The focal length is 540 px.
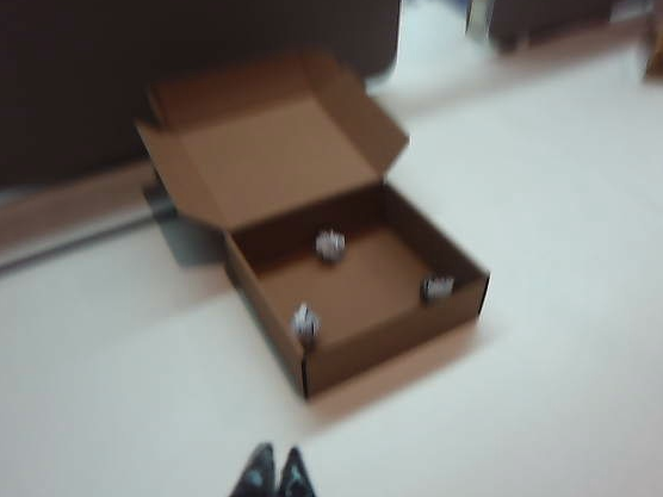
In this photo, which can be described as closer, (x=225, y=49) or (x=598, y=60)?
(x=225, y=49)

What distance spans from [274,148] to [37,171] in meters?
0.318

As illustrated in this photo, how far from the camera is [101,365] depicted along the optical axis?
0.525 m

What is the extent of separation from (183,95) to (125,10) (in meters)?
0.112

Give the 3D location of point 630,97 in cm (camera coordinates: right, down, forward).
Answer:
(49.4, -25.1, 90.1)

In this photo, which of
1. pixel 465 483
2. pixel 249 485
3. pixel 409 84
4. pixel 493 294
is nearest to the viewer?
pixel 249 485

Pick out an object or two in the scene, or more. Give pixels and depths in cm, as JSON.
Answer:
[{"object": "side wall", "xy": [394, 333], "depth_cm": 49.3}]

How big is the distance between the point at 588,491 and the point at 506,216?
1.130ft

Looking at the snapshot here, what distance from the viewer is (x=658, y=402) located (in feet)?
1.604

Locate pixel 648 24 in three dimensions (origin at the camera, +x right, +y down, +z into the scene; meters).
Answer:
(0.656, -0.465, 1.127)

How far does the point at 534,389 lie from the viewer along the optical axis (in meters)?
0.500

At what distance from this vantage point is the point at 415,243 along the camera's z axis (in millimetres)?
620

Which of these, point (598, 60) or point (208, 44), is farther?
point (598, 60)

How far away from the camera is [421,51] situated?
3.399 ft

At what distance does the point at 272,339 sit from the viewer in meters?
0.529

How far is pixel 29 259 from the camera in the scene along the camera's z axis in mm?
633

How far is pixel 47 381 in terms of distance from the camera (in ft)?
1.678

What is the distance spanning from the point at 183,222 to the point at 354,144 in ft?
0.774
